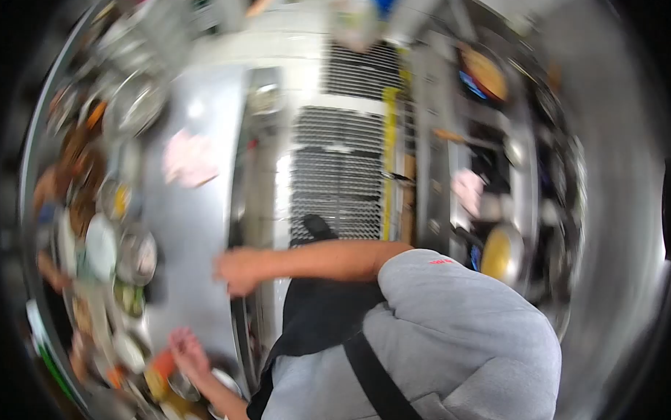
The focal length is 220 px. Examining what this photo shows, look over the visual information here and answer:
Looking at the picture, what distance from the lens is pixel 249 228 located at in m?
1.021

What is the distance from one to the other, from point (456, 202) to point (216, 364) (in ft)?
3.151

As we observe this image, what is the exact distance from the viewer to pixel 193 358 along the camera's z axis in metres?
0.381

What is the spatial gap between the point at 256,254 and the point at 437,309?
1.114 feet

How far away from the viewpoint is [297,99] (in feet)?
4.345

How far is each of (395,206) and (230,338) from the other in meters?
1.150

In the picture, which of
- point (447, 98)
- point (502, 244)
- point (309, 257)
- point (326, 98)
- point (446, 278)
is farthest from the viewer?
point (326, 98)

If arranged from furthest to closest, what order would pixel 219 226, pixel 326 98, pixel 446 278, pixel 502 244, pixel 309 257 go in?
1. pixel 326 98
2. pixel 502 244
3. pixel 219 226
4. pixel 309 257
5. pixel 446 278

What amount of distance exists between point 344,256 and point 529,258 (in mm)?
856

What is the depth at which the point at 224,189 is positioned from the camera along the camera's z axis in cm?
52.3

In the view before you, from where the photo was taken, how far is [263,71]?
0.770 meters

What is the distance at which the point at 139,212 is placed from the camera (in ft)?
1.504

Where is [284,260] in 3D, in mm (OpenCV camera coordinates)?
(-93, 90, 391)

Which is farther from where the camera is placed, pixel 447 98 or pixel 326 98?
pixel 326 98

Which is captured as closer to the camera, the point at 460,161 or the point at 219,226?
the point at 219,226

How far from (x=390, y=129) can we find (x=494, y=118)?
28.86 inches

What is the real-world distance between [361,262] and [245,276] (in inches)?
8.68

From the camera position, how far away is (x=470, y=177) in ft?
2.216

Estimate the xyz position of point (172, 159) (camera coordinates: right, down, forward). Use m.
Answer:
(-0.445, -0.138, 0.481)

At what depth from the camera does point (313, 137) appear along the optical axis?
1368 mm

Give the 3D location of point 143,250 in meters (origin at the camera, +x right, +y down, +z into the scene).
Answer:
(-0.554, 0.117, 0.459)

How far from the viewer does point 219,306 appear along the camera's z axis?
0.536m

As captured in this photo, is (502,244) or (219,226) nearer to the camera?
(219,226)
